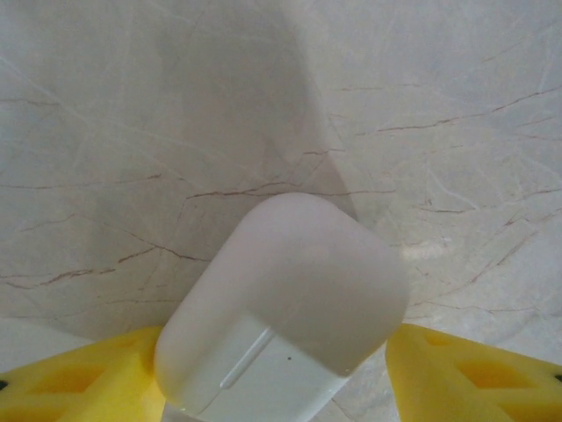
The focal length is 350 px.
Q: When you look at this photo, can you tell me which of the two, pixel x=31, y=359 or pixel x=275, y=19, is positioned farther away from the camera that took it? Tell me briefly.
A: It would be pixel x=31, y=359.
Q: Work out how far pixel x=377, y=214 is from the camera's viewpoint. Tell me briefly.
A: Roughly 8.6 cm.
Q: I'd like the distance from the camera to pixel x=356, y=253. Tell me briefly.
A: 6.8 cm from the camera.
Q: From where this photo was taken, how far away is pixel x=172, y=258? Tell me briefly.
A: It's 8.3 cm away.
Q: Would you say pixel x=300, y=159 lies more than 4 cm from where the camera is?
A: Yes.
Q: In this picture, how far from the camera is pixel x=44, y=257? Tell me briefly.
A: Pixel x=44, y=257 sits about 7.9 cm away.
